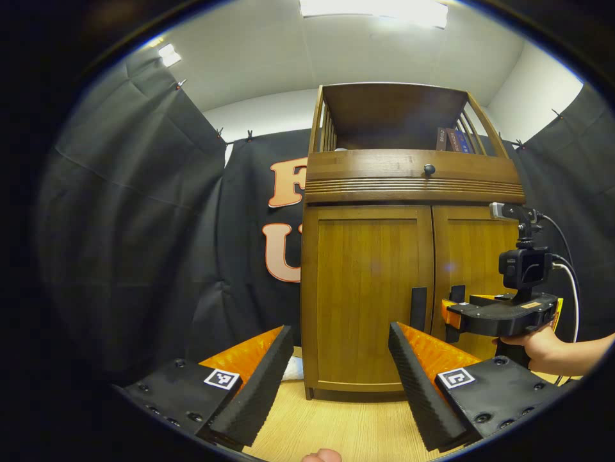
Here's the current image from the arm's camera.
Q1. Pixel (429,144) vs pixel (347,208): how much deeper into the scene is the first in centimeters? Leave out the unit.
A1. 34.5

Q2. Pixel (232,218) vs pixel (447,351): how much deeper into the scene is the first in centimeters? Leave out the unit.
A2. 102.3

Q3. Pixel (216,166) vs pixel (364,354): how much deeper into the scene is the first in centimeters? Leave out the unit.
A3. 77.2

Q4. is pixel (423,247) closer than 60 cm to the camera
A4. yes

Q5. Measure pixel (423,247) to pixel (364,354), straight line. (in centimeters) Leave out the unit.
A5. 30.3

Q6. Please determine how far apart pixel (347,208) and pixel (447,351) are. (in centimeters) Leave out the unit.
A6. 39.3

